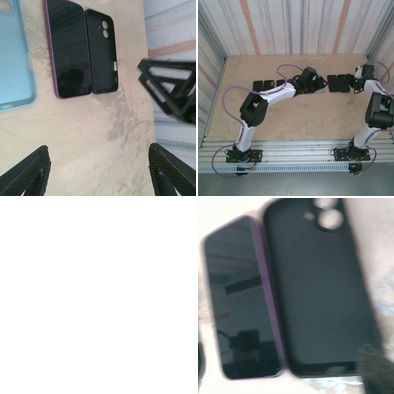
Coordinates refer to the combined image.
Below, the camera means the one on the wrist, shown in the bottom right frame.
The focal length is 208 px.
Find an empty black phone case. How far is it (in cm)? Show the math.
Pixel: (320, 281)
Opposite edges: (274, 292), (361, 269)
Apparent size = √((361 - 274)² + (292 - 269)²) = 90 px
Actual size ≈ 7.2 cm
Distance from the camera = focal length · actual size / apparent size = 208 · 7.2 / 90 = 16.6 cm
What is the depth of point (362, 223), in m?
0.15
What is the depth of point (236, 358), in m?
0.19
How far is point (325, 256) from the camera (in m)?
0.16
